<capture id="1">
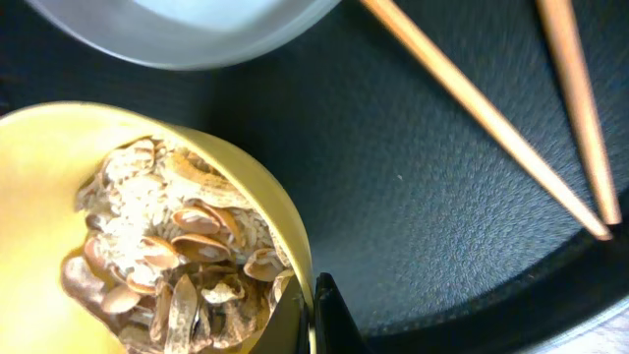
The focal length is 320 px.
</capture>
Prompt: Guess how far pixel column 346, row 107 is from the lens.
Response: 14.3 centimeters.

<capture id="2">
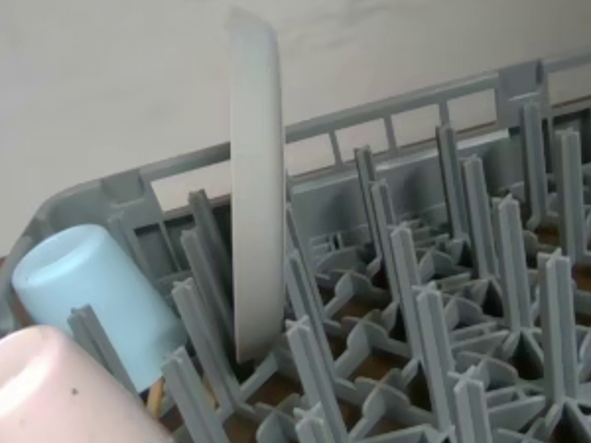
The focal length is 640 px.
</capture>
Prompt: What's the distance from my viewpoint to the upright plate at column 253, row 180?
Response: 26.3 centimeters.

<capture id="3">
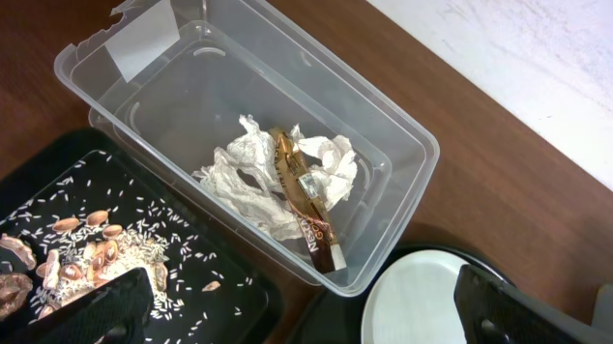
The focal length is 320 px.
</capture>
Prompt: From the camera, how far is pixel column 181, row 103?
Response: 36.9 centimeters.

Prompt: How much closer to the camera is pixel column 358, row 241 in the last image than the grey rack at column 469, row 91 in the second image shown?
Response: 8.4 centimeters.

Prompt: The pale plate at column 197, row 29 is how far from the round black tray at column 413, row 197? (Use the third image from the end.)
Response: 12.5 centimeters.

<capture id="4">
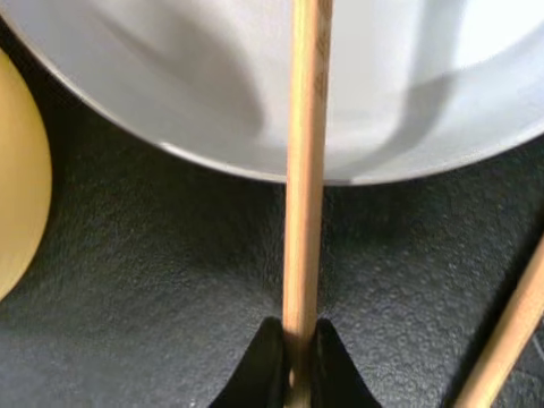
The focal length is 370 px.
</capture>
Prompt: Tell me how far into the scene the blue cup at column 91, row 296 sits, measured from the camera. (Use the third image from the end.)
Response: 34.4 centimeters.

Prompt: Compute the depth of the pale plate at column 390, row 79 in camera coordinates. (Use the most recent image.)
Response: 9.5 centimeters.

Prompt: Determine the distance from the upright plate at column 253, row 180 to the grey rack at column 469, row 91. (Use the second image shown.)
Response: 23.6 centimeters.

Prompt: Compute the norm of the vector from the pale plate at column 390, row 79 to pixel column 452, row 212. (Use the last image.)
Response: 4.0 centimeters.

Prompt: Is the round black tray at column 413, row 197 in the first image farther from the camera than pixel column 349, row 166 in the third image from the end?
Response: No.

